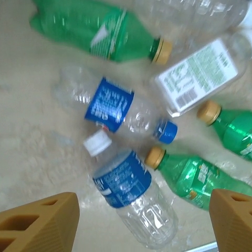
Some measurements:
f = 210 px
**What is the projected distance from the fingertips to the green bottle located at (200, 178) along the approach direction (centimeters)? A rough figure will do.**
13 cm

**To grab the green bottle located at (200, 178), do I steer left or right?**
Right

